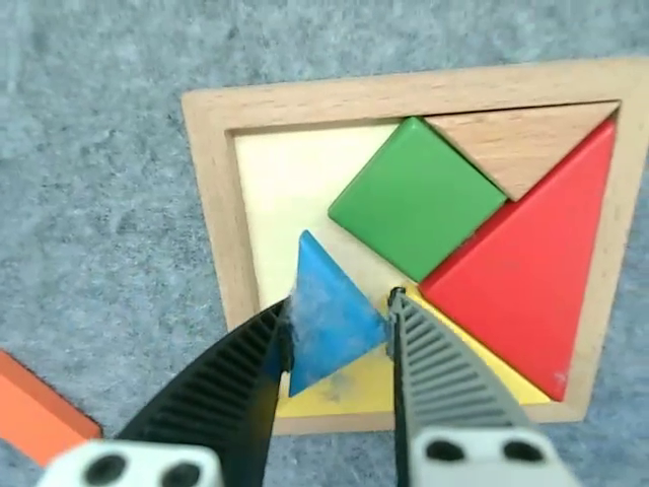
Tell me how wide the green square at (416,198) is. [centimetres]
3.5
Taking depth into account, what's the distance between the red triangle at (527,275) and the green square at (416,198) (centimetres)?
4.1
